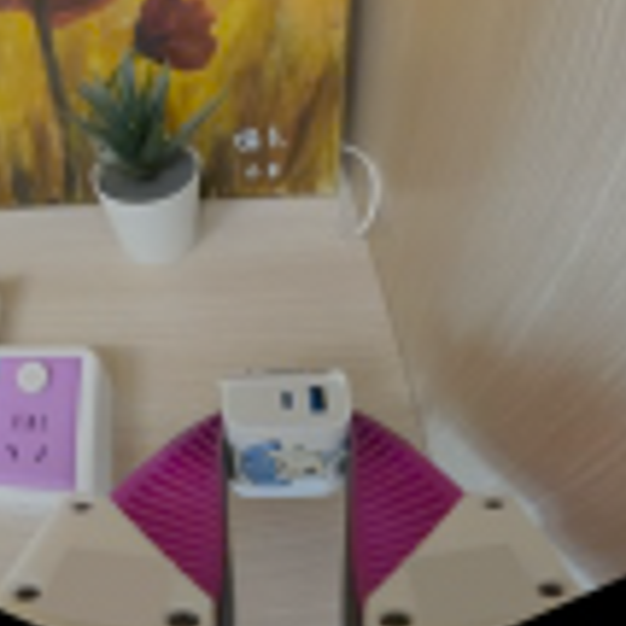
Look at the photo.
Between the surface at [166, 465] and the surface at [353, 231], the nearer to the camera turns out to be the surface at [166, 465].
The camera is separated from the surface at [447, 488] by 11.8 cm.
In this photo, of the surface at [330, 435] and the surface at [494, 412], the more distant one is the surface at [494, 412].
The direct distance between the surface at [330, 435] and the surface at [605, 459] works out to 7.7 cm.
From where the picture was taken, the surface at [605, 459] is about 11.2 cm away.
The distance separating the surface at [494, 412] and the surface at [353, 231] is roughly 17.3 cm.
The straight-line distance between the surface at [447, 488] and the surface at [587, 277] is 6.2 cm.
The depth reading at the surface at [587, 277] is 11.7 cm.
